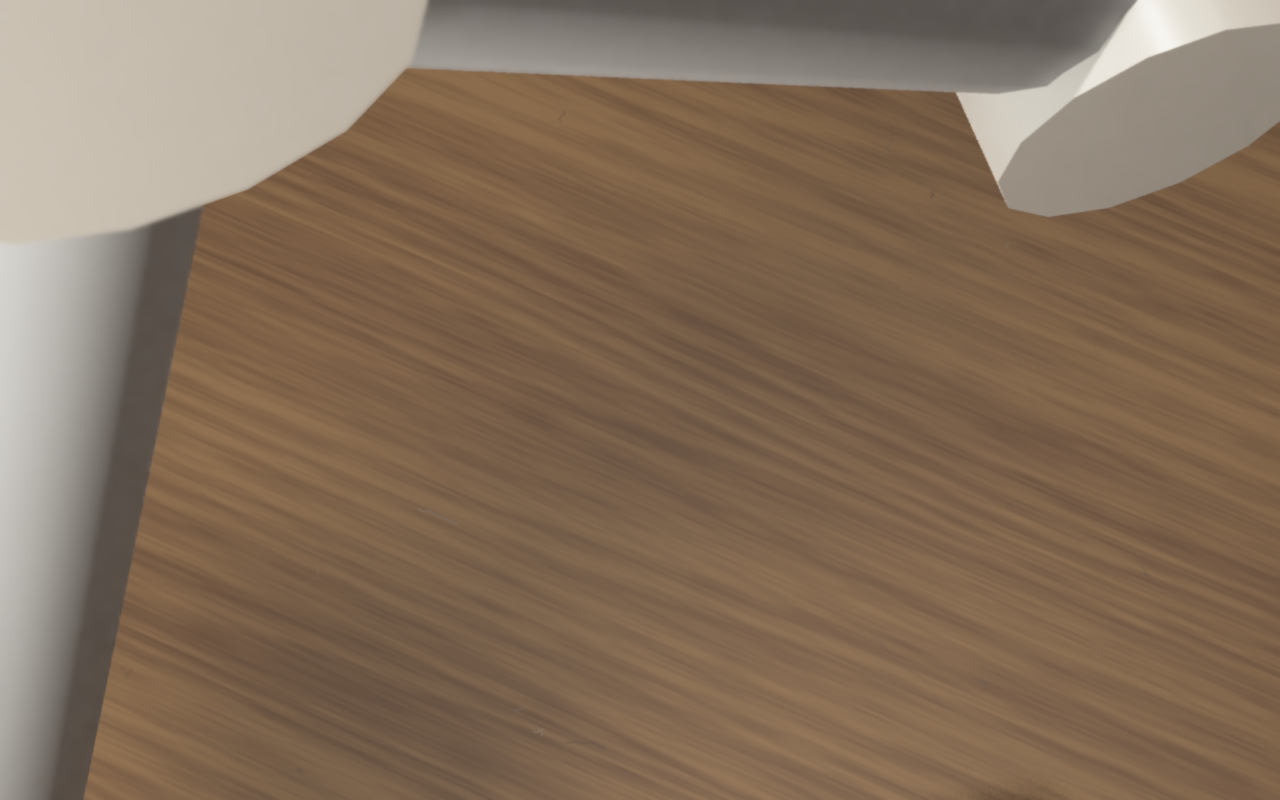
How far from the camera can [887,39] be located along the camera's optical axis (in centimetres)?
44.9

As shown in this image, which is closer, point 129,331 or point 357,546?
point 129,331

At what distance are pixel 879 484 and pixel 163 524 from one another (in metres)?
0.182

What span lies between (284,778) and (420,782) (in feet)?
0.111

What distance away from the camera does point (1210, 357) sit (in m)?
0.904

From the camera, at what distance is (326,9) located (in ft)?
1.046

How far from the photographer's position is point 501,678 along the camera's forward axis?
0.875 meters

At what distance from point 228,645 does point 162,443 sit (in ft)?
0.188

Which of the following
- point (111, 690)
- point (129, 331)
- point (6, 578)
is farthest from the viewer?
point (111, 690)

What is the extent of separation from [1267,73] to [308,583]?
0.412 metres

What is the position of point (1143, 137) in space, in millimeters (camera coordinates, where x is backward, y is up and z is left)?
(-530, 40, -76)

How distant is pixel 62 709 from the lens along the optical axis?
496 millimetres

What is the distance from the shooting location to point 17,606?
0.451m

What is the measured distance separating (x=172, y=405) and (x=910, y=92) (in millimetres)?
212

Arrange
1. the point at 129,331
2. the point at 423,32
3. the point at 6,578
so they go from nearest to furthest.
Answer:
the point at 423,32
the point at 129,331
the point at 6,578

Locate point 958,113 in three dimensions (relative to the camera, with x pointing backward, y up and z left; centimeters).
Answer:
(-92.9, 7.6, -8.5)

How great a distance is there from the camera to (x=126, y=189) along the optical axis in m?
0.337

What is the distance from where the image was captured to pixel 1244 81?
0.524m

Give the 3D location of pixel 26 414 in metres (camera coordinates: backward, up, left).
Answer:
(-0.399, -0.002, 0.070)

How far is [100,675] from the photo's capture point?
19.79 inches

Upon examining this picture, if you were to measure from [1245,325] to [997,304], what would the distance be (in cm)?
6.4
